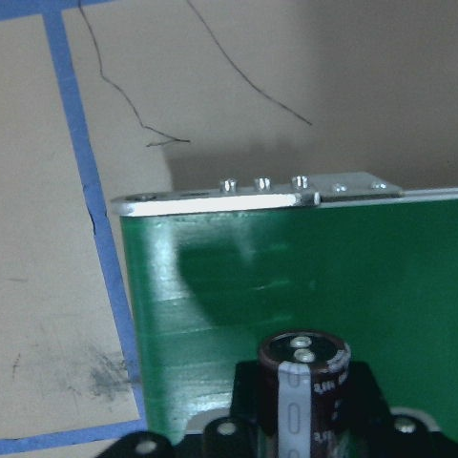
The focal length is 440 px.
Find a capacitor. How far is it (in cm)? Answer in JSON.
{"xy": [303, 372], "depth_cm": 13.1}
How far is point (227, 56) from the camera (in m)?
0.226
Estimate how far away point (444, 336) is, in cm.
18.1
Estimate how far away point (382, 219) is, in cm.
17.1
